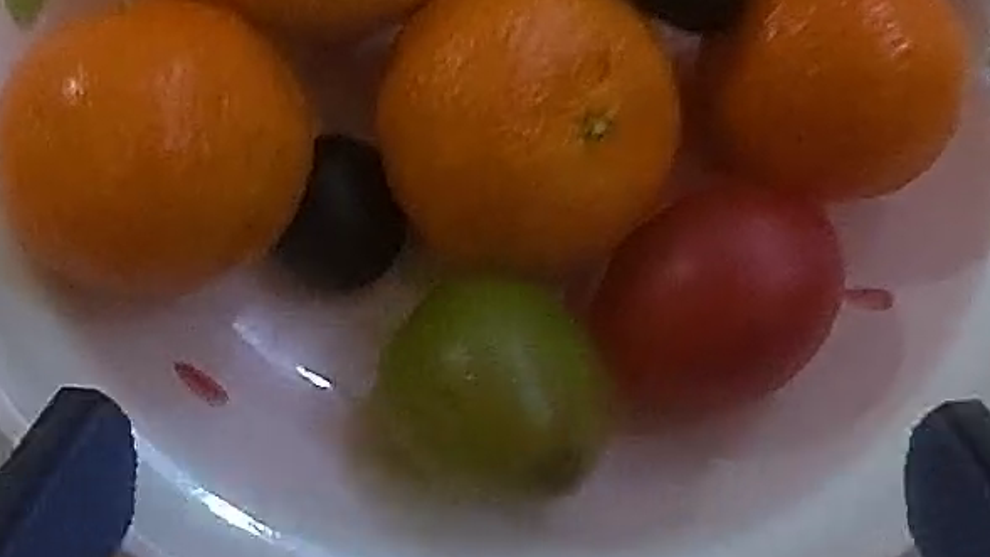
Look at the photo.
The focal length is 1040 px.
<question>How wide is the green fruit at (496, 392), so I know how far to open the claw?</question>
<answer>Maybe 3.1 centimeters.</answer>
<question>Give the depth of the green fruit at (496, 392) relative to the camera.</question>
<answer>Roughly 13.0 centimeters.</answer>
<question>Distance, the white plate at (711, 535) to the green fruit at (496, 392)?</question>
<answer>Somewhere around 4.0 centimeters.</answer>
